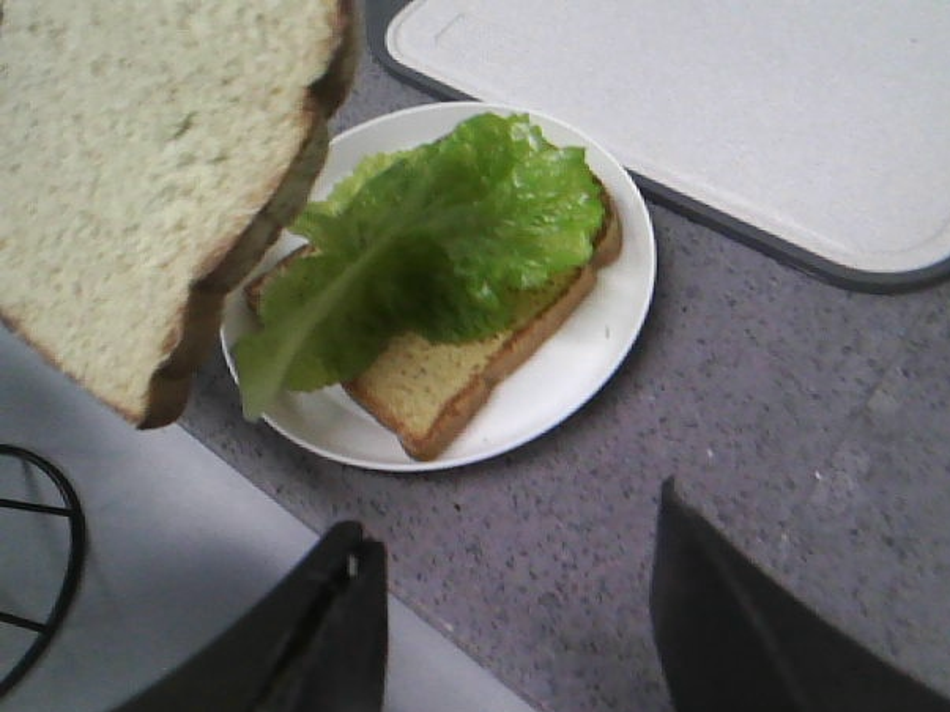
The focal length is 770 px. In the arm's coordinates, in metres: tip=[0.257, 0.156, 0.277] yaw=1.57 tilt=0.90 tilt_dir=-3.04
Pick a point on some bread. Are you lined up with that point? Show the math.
Bread: pixel (166, 137)
Going straight down, the gripper lands at: (587, 710)
Offset right in the picture ≈ -0.087 m
Offset up in the picture ≈ 0.116 m
Picture right, in the arm's axes = (cos(yaw), sin(yaw)) = (cos(1.57), sin(1.57)) = (0.001, 1.000)
Picture up, in the arm's axes = (-sin(yaw), cos(yaw)) = (-1.000, 0.001)
Move = offset right × picture right + offset up × picture up = -0.087 × (0.001, 1.000) + 0.116 × (-1.000, 0.001) = (-0.116, -0.087) m
Goal = tip + move = (0.257, 0.156) + (-0.116, -0.087) = (0.141, 0.069) m
Length of the move = √((-0.116)² + (-0.087)²) = 0.145 m
Lined up (within 0.02 m)? 0.145 ≥ 0.02, so no
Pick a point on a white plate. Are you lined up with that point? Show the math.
White plate: pixel (578, 358)
Going straight down, the gripper lands at: (587, 710)
Offset right in the picture ≈ 0.006 m
Offset up in the picture ≈ 0.126 m
Picture right, in the arm's axes = (cos(yaw), sin(yaw)) = (cos(1.57), sin(1.57)) = (0.001, 1.000)
Picture up, in the arm's axes = (-sin(yaw), cos(yaw)) = (-1.000, 0.001)
Move = offset right × picture right + offset up × picture up = 0.006 × (0.001, 1.000) + 0.126 × (-1.000, 0.001) = (-0.126, 0.006) m
Goal = tip + move = (0.257, 0.156) + (-0.126, 0.006) = (0.131, 0.162) m
Length of the move = √((-0.126)² + 0.006²) = 0.126 m
Lined up (within 0.02 m)? 0.126 ≥ 0.02, so no
